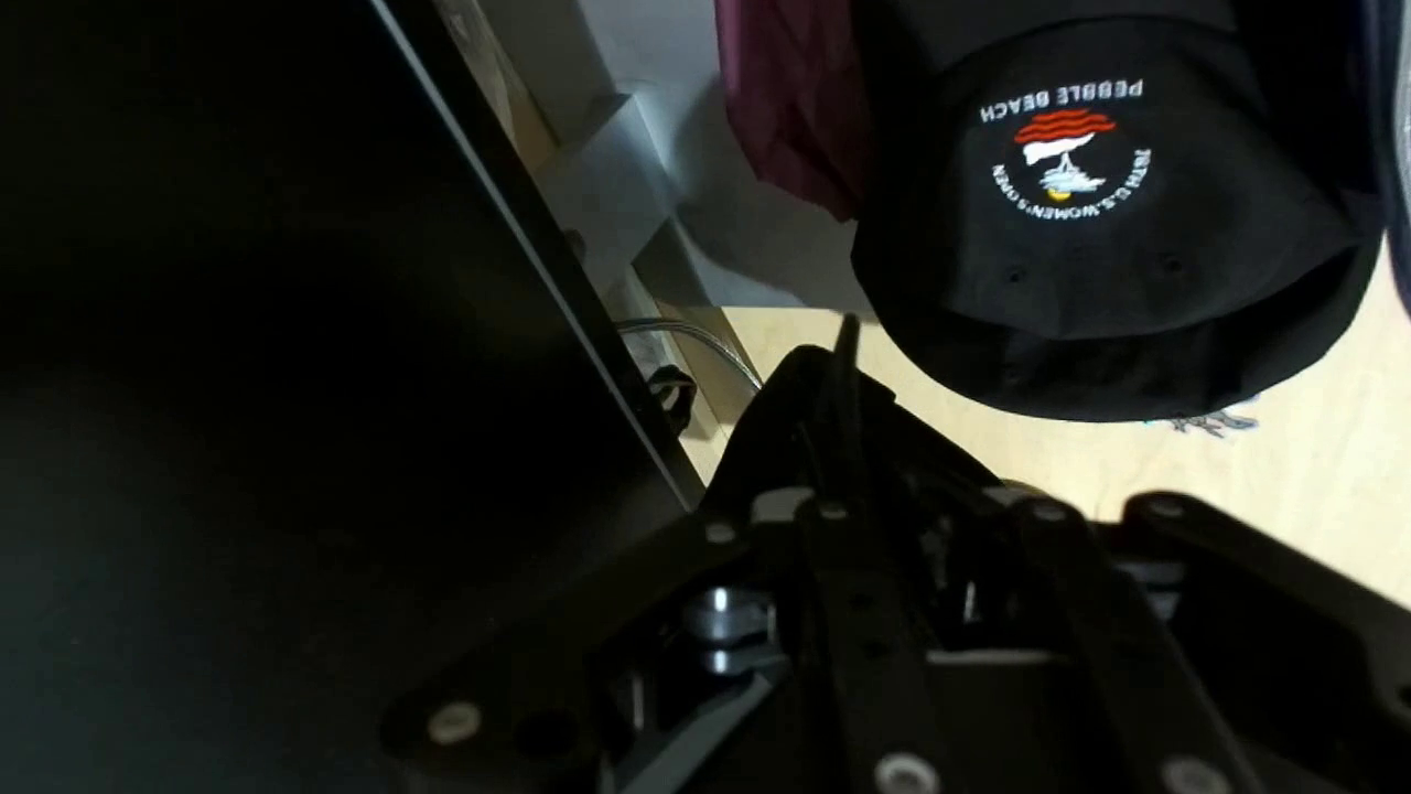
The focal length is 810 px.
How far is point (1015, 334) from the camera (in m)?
0.350
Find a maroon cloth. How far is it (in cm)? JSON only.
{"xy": [796, 97], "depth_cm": 38.3}
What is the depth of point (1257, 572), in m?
0.108
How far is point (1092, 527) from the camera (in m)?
0.125
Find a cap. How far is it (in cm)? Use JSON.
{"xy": [1115, 249], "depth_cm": 30.1}
